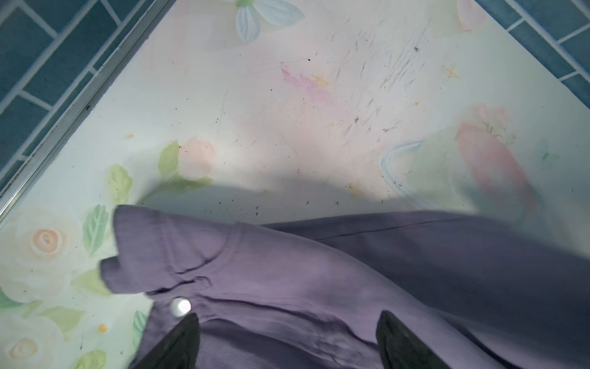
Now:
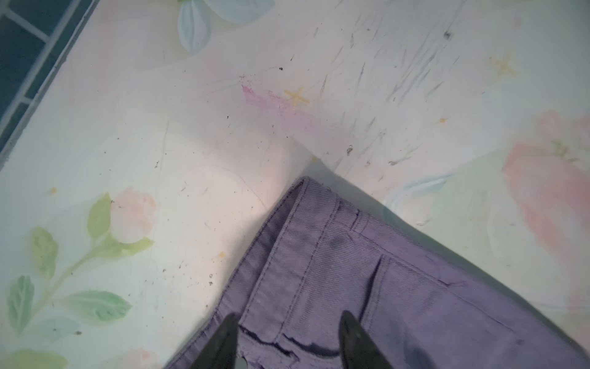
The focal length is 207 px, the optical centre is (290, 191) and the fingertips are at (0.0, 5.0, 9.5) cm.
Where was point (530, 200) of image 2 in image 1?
[473, 160]
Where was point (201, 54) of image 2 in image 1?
[252, 44]
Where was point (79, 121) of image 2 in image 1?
[156, 83]
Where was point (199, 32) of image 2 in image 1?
[251, 29]
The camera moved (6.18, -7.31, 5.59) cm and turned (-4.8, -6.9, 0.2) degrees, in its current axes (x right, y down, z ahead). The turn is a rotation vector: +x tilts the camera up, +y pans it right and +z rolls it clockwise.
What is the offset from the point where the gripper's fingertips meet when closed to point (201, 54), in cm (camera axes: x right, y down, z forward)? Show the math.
Match in image 1: (252, 44)
Lens distortion: small
With the camera's turn undone = (252, 44) rotated by (4.8, 6.9, -0.2) degrees = (275, 19)
Shift in x = 275 - 201 = 74 px
Pixels from centre = 275 - 290 = -15 px
Depth = (focal length × move right - pixels from centre × move ahead) / shift = (207 × 6.18 - (-15) × 5.59) / 74 = (1279.26 - (-83.85)) / 74 = 1363.11 / 74 = 18.4 cm
Right of the camera ≈ -8.0 cm
Down from the camera ≈ -11.5 cm
From the fingertips = (right, down, depth) - fingertips = (-8.0, -11.5, 18.4) - (0.0, 5.0, 9.5) = (-8.0, -16.5, 8.9) cm
Between the fingers? no
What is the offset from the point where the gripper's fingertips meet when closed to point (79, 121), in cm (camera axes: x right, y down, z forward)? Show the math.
Match in image 1: (156, 83)
Lens distortion: small
With the camera's turn undone = (156, 83) rotated by (4.8, 6.9, -0.2) degrees = (183, 69)
Shift in x = 183 - 79 = 104 px
Pixels from centre = 183 - 290 = -107 px
Depth = (focal length × move right - pixels from centre × move ahead) / shift = (207 × 6.18 - (-107) × 5.59) / 104 = (1279.26 - (-598.13)) / 104 = 1877.39 / 104 = 18.1 cm
Right of the camera ≈ -18.5 cm
Down from the camera ≈ -5.8 cm
From the fingertips = (right, down, depth) - fingertips = (-18.5, -5.8, 18.1) - (0.0, 5.0, 9.5) = (-18.5, -10.8, 8.6) cm
Between the fingers? no
